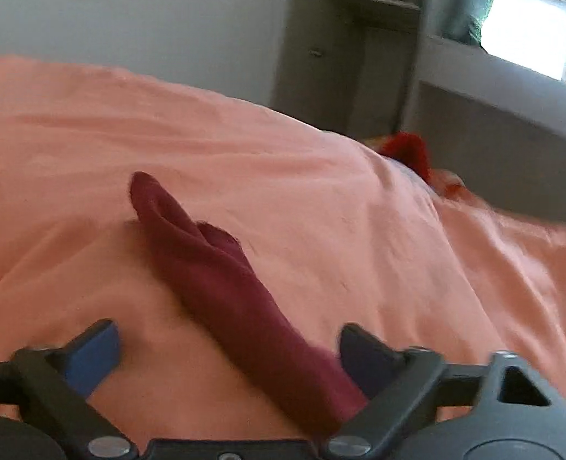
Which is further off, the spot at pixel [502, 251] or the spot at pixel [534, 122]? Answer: The spot at pixel [534, 122]
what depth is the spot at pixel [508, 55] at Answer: 191.1 centimetres
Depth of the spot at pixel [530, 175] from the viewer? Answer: 190.9 centimetres
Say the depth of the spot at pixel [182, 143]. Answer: 37.7 centimetres
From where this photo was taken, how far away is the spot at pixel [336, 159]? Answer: 60.8 centimetres
